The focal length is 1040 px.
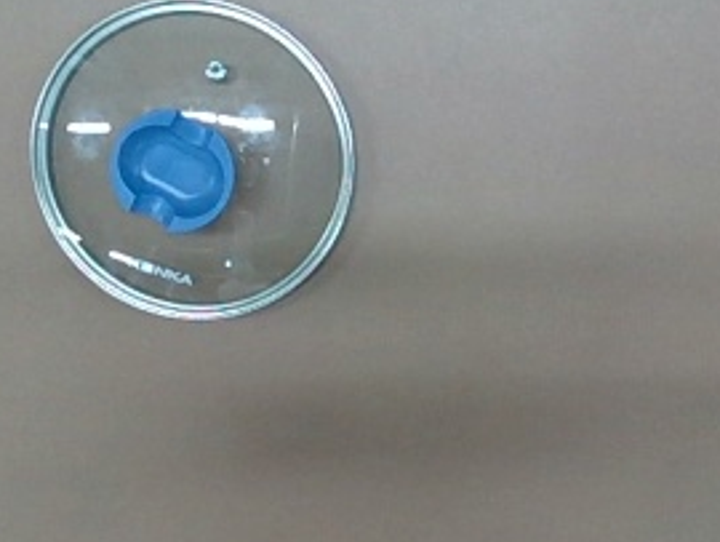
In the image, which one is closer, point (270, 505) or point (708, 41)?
point (708, 41)

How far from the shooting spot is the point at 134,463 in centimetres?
59.6

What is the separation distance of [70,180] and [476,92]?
0.728 feet

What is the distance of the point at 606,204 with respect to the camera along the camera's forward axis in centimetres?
55.3

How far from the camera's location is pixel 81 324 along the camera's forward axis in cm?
58.0

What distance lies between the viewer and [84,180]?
56.3 cm

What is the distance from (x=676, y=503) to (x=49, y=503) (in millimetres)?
362

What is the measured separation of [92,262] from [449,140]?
0.670ft

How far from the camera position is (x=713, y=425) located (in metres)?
0.576

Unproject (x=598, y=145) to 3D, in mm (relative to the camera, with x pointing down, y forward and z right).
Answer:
(-67, 547, 128)

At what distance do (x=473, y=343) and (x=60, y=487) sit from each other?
25.2 centimetres

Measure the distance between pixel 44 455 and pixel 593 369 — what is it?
316mm

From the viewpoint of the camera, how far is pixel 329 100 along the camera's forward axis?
0.545 m

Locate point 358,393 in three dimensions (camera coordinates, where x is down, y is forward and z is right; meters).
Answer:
(0.069, 0.582, 0.000)

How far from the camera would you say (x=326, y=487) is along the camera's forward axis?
0.594 meters

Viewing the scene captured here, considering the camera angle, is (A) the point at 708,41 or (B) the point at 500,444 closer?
(A) the point at 708,41

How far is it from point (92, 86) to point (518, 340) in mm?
267

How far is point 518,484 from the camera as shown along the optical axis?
1.931ft

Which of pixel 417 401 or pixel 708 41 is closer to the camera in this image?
pixel 708 41

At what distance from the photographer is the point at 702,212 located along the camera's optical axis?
55.2 cm

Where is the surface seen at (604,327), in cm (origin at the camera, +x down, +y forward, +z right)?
(3.1, 56.7, 13.6)
